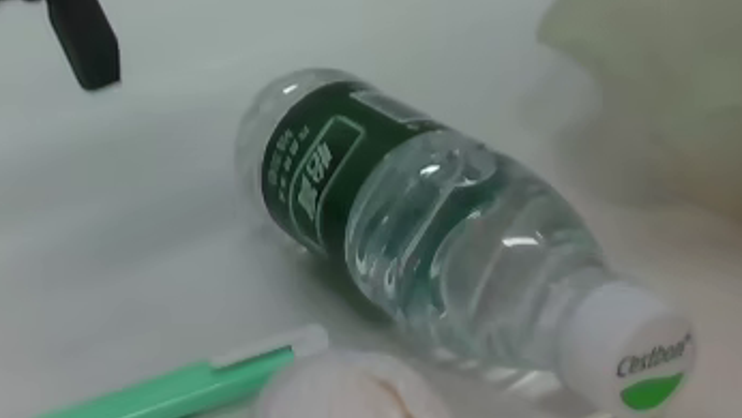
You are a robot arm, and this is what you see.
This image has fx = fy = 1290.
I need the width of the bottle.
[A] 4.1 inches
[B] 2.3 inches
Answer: B
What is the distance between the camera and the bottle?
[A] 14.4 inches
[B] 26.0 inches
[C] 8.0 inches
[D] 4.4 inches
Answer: A
